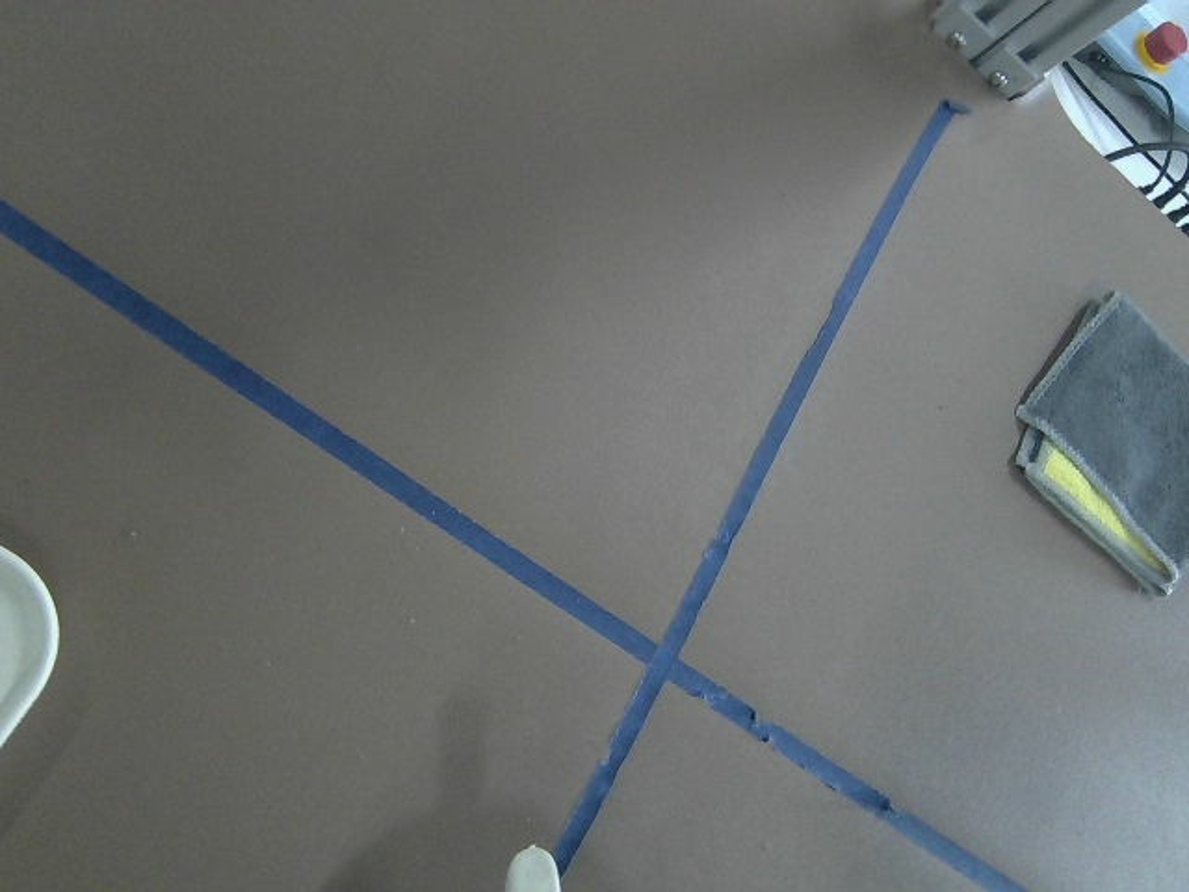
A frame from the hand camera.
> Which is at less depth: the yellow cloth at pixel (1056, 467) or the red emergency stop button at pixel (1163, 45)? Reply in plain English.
Looking at the yellow cloth at pixel (1056, 467) and the red emergency stop button at pixel (1163, 45), the camera sits closer to the yellow cloth.
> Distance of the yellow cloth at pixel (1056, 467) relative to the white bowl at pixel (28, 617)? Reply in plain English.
The distance of the white bowl at pixel (28, 617) from the yellow cloth at pixel (1056, 467) is about 45.3 cm.
